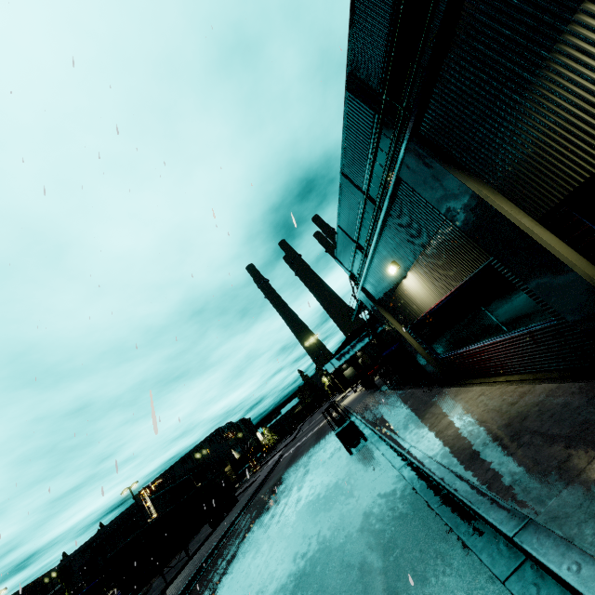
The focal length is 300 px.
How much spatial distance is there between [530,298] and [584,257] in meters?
1.68

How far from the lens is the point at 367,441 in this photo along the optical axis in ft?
45.1

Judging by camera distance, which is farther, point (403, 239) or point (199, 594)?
point (199, 594)

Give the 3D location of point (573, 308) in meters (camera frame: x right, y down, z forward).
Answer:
(4.33, 0.17, 4.67)

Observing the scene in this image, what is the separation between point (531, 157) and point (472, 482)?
4.93 meters

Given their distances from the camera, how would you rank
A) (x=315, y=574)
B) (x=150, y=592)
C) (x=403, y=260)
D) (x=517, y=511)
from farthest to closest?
(x=150, y=592)
(x=403, y=260)
(x=315, y=574)
(x=517, y=511)

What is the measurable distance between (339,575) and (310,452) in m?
20.3

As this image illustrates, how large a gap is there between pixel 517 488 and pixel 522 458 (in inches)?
24.5

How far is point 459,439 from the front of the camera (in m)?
6.49

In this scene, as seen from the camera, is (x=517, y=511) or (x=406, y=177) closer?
(x=517, y=511)

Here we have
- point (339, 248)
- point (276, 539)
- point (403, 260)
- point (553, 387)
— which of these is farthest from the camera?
point (339, 248)

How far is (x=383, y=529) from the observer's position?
20.2ft

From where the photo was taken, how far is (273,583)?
780 centimetres

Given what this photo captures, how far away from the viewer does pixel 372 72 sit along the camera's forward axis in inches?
610

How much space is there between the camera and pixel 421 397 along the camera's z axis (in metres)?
12.2

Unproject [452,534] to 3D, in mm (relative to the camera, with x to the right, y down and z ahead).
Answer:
(2396, 3663, 4605)

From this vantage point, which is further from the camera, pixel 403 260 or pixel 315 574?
pixel 403 260

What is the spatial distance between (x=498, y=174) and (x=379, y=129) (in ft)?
8.91

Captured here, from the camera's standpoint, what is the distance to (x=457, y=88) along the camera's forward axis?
4.18m

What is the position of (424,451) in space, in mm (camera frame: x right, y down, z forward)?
(3119, 3782, 7312)

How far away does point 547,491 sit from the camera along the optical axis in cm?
362

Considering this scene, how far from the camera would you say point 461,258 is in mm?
6449

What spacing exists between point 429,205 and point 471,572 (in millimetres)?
5950
